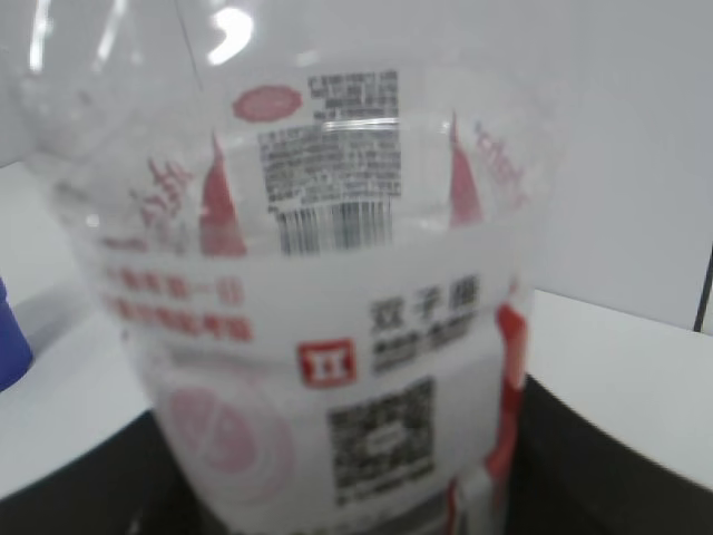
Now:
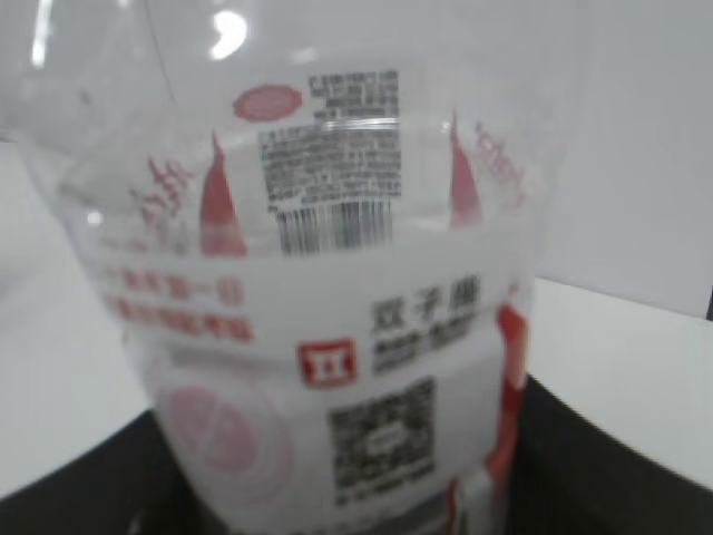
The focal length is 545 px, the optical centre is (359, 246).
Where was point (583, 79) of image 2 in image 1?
[591, 140]
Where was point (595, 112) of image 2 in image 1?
[601, 167]
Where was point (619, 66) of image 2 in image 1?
[622, 132]
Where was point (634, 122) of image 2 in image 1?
[634, 177]
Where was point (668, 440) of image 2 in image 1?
[662, 443]
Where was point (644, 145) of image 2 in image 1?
[643, 195]
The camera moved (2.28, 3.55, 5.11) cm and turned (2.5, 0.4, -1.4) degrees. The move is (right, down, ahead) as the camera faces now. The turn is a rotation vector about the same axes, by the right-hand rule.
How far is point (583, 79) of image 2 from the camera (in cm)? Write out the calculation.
Match in image 1: (591, 140)
Lens distortion: small
With the camera's turn undone = (591, 140) rotated by (-2.5, -0.4, 1.4) degrees = (587, 170)
Disparity in y = 170 − 79 = 91 px
Pixels from centre = 170 − 246 = -76 px
Depth = (focal length × move down − pixels from centre × move ahead) ÷ disparity = (545 × 3.55 − (-76) × 5.11) ÷ 91 = (1934.75 − (-388.36)) ÷ 91 = 2323.11 ÷ 91 = 25.5 cm
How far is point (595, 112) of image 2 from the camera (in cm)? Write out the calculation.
Match in image 1: (601, 167)
Lens distortion: small
With the camera's turn undone = (601, 167) rotated by (-2.5, -0.4, 1.4) degrees = (597, 197)
Disparity in y = 197 − 112 = 85 px
Pixels from centre = 197 − 246 = -49 px
Depth = (focal length × move down − pixels from centre × move ahead) ÷ disparity = (545 × 3.55 − (-49) × 5.11) ÷ 85 = (1934.75 − (-250.39)) ÷ 85 = 2185.14 ÷ 85 = 25.7 cm
